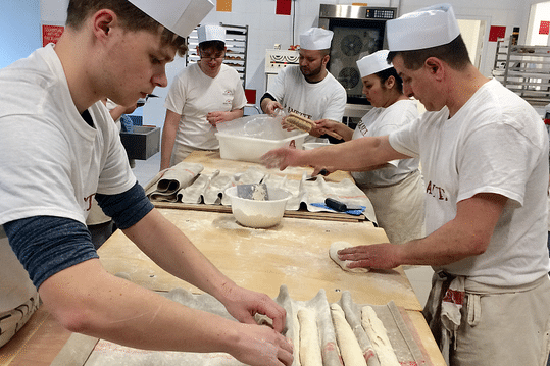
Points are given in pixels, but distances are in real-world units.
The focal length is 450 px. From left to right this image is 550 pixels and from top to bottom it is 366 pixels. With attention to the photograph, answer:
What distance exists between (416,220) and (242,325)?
195cm

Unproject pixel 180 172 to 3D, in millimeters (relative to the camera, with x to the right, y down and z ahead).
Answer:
(-435, -47, 2041)

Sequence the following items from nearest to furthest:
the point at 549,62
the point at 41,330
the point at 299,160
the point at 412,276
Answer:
the point at 41,330
the point at 299,160
the point at 412,276
the point at 549,62

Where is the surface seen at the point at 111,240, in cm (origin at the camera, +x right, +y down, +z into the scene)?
(-53, 18, 144)

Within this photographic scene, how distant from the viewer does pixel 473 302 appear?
4.30 feet

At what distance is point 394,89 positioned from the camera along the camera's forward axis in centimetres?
237

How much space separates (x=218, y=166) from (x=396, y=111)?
1017 millimetres

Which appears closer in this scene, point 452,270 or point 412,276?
point 452,270

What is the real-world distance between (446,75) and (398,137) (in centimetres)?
46

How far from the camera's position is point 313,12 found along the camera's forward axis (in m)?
5.69

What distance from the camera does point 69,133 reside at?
0.80m

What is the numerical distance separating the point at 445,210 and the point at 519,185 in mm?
240

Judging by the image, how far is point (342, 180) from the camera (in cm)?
234

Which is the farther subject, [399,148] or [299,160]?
[299,160]

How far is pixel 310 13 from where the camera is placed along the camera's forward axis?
18.7 feet

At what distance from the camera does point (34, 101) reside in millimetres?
707

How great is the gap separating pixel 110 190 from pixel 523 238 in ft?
3.74

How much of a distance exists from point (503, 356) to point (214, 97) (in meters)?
2.39

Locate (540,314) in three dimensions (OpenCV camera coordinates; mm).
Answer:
(777, 385, 1335)

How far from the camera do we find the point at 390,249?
132 cm

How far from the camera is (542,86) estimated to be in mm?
4301

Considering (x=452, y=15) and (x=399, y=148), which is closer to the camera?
(x=452, y=15)

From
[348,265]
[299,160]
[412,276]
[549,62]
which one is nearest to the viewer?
[348,265]
